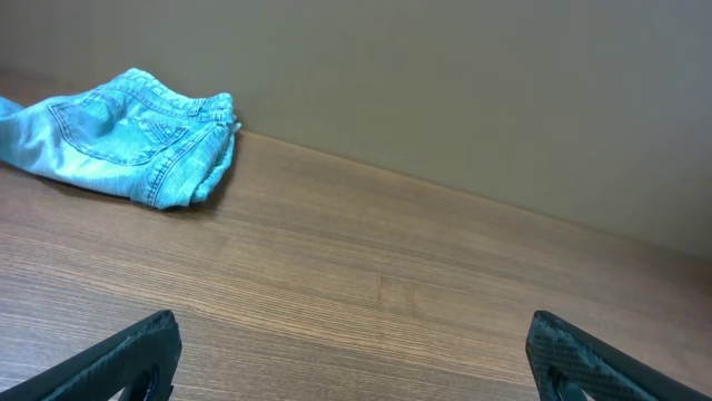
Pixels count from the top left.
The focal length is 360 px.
Query: What distance along the pointing axis separates the jaws from the blue garment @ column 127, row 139?
Result: Around 13.5in.
Query: how much left or right till im lined up with the blue garment
Result: Left by 10.8in.
